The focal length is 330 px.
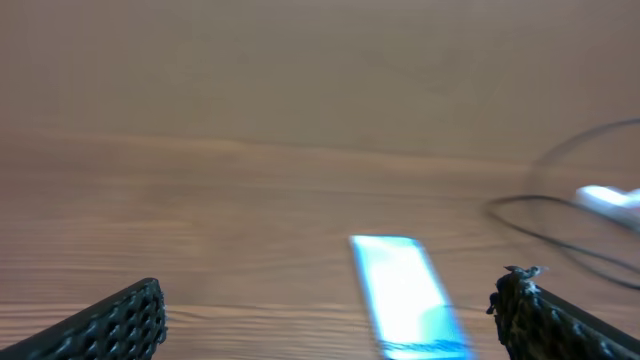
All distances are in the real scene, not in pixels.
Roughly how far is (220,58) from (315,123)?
0.195 meters

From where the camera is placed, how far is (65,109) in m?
0.543

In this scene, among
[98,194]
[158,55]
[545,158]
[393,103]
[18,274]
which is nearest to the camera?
[18,274]

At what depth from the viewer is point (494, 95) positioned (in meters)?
0.618

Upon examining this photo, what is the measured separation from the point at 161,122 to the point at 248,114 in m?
0.153

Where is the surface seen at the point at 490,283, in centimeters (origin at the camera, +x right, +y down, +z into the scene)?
(18.6, 11.3, 35.5)

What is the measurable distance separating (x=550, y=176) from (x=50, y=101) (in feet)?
3.007

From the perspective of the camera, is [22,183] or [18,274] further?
[22,183]

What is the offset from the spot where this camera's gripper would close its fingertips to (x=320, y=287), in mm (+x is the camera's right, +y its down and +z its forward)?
(1, 72, 226)

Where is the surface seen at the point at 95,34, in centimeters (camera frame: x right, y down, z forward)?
(-34.6, -22.4, 49.3)

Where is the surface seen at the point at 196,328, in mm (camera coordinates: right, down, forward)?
(-103, 122, 267)

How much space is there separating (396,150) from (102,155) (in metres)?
0.512

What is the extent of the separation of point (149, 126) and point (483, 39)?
23.88 inches

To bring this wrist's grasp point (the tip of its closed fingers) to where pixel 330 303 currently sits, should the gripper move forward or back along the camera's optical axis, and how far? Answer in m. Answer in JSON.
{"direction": "forward", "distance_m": 0.210}

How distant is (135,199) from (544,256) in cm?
52.3

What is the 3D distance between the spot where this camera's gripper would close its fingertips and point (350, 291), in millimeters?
241

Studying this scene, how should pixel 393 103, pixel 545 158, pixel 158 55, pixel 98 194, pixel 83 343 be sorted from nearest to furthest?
1. pixel 83 343
2. pixel 98 194
3. pixel 158 55
4. pixel 393 103
5. pixel 545 158

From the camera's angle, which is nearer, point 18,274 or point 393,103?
point 18,274

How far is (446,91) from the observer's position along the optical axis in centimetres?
60.2

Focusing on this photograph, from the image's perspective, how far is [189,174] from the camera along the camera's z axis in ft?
1.573

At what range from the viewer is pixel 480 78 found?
59.8 cm

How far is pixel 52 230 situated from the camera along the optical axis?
1.131ft

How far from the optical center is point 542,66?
1.967ft

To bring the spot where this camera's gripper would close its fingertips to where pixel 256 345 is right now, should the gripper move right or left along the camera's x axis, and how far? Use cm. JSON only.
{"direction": "left", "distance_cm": 5.1}

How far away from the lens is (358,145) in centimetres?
63.6

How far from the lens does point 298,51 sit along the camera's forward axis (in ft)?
1.770

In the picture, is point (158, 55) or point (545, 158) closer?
point (158, 55)
